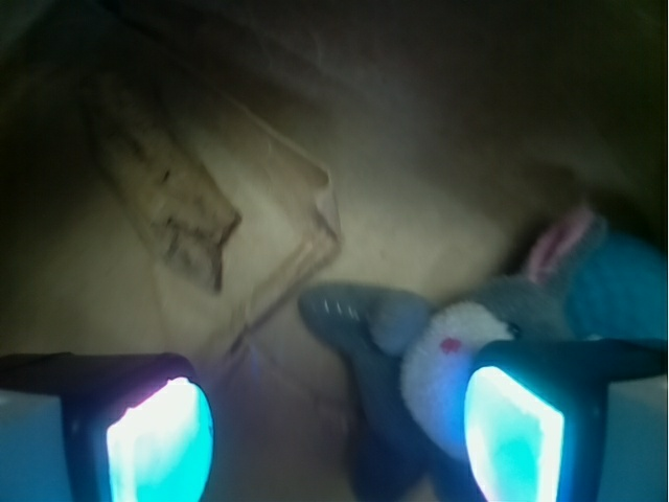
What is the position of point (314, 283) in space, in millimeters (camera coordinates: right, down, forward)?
(-1, 8, 99)

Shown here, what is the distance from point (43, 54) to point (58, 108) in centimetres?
2.0

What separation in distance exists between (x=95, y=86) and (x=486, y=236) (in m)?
0.13

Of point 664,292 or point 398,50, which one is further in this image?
point 398,50

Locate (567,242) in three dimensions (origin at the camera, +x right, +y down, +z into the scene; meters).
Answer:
(0.066, -0.004, 0.088)

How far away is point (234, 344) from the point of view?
9.8 centimetres

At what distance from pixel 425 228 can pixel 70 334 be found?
10.8 centimetres

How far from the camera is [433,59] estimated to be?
0.10 metres

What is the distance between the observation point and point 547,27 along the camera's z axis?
4.19 inches

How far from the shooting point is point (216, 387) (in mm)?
97

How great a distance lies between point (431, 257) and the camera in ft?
0.33

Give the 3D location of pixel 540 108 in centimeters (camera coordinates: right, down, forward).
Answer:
(7.1, -4.7, 10.5)

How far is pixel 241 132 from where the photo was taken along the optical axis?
3.92 inches

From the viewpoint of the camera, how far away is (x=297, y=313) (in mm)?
100

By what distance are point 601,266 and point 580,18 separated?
0.301ft

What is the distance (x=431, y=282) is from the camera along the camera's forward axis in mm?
101

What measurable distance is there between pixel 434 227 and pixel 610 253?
0.150ft

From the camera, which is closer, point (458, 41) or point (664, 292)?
point (664, 292)

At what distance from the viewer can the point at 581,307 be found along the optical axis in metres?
0.08

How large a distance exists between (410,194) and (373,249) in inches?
0.78
